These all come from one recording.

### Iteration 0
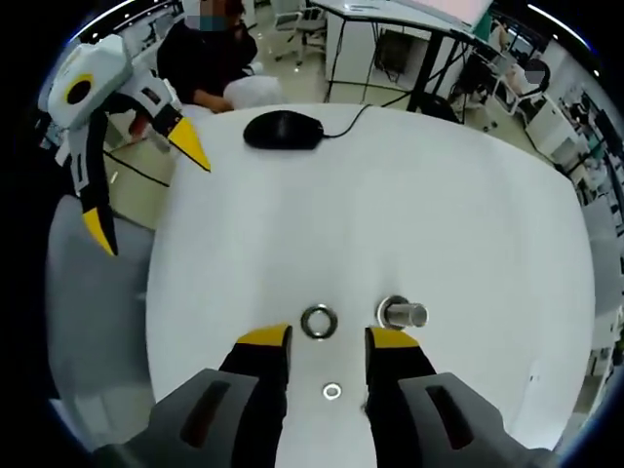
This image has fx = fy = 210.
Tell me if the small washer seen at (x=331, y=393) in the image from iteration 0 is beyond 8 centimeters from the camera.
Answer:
yes
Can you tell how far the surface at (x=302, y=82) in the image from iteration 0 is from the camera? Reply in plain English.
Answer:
Roughly 142.9 centimeters.

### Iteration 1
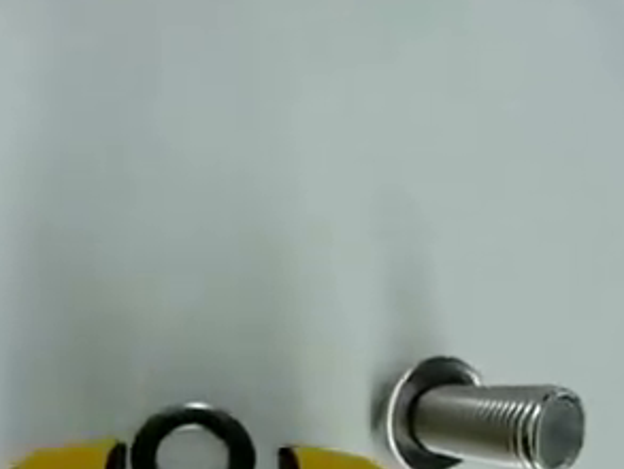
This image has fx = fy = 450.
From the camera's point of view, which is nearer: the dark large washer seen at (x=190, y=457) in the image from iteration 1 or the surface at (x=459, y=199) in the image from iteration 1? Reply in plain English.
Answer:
The closer one is the dark large washer seen at (x=190, y=457) in the image from iteration 1.
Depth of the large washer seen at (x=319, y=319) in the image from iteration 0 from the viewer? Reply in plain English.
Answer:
18.9 centimeters, roughly.

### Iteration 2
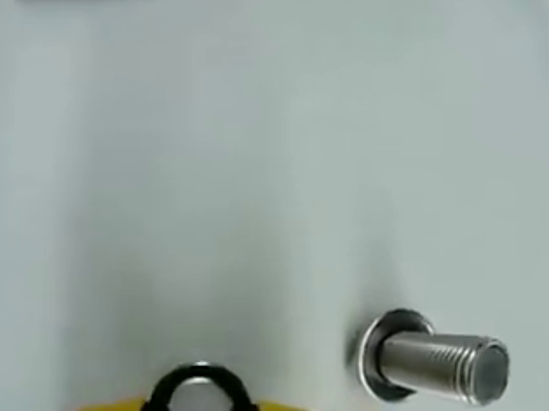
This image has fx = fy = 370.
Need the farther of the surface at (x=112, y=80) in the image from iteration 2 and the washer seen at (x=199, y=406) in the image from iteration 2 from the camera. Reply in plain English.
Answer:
Probably the surface at (x=112, y=80) in the image from iteration 2.
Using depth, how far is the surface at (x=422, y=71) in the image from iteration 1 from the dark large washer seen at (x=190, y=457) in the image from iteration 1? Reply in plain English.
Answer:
Approximately 16.7 centimeters.
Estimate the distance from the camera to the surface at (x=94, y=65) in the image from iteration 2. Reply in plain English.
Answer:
The surface at (x=94, y=65) in the image from iteration 2 sits about 15.1 centimeters away.
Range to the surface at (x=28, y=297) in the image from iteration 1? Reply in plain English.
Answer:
Estimated at 11.4 centimeters.
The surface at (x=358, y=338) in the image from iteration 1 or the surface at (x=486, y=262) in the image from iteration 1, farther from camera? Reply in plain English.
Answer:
Probably the surface at (x=486, y=262) in the image from iteration 1.
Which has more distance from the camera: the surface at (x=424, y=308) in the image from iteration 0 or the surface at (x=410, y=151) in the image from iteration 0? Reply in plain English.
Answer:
I'd go with the surface at (x=410, y=151) in the image from iteration 0.
